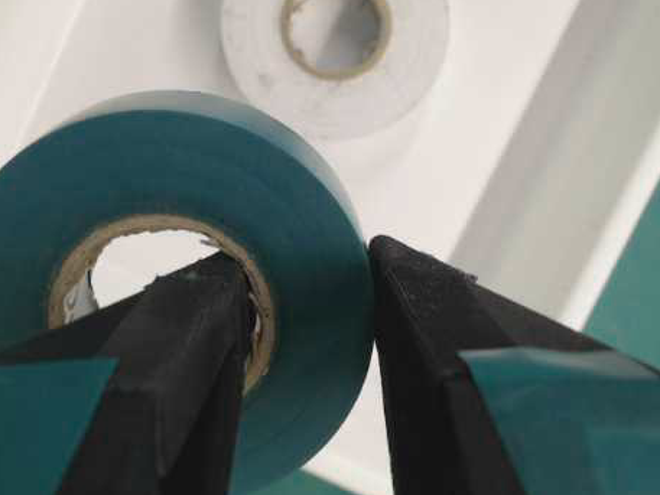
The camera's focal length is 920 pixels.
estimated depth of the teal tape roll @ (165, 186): 0.143 meters.
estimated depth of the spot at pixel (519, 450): 0.082 meters.
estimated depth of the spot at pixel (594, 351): 0.105 meters.
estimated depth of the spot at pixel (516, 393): 0.091 meters.
